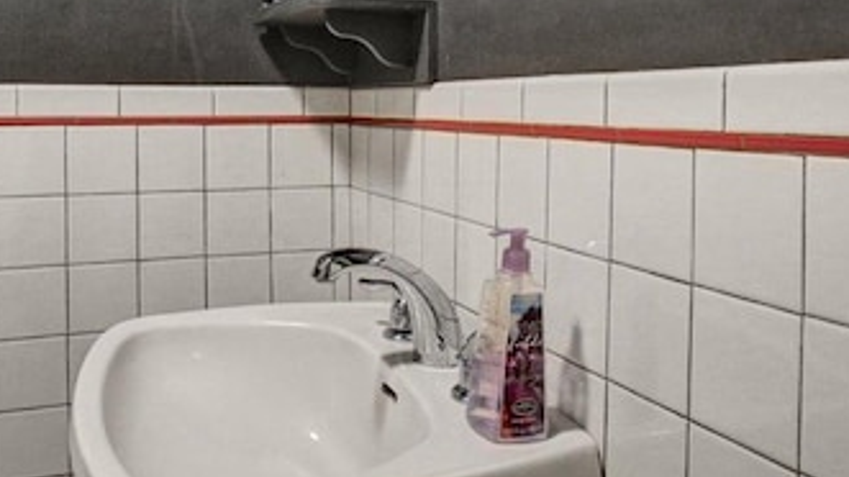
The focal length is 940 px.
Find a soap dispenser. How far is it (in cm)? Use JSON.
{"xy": [509, 352], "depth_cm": 76.3}
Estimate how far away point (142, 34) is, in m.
1.316
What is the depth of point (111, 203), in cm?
128.6
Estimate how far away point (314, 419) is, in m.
1.049
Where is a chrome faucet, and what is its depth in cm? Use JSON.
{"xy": [411, 301], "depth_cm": 96.7}
